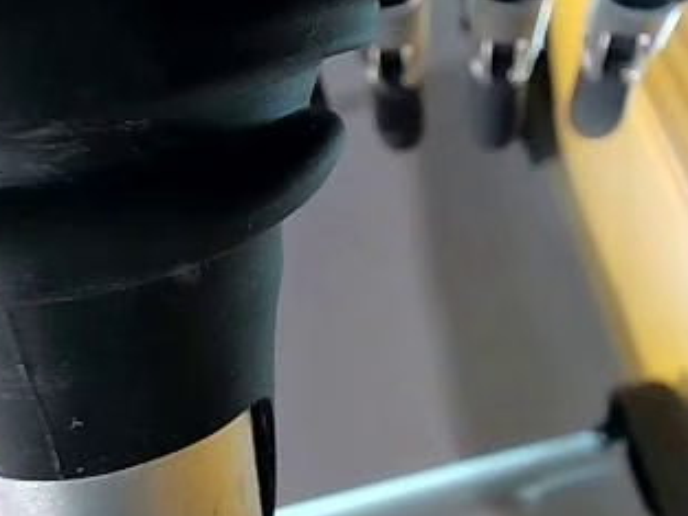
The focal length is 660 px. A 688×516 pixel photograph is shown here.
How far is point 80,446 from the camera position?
76 mm

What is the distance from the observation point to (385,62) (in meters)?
0.156

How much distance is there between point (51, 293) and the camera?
63 millimetres

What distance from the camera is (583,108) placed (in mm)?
172

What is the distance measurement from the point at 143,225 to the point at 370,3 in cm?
3.3

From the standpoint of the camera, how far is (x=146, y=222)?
62 millimetres

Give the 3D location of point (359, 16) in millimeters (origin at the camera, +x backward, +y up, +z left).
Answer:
(-67, 25, -2)

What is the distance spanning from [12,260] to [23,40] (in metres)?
0.020

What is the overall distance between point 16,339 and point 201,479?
0.096 ft

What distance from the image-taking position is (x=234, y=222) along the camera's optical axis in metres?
0.066

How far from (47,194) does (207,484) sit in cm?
4.3

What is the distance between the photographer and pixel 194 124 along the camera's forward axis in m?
0.061

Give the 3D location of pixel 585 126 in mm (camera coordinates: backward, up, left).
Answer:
(-176, 36, -67)

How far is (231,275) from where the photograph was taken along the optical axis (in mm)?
74

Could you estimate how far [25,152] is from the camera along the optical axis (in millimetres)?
57

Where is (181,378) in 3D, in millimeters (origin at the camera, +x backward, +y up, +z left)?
(-76, -13, 18)
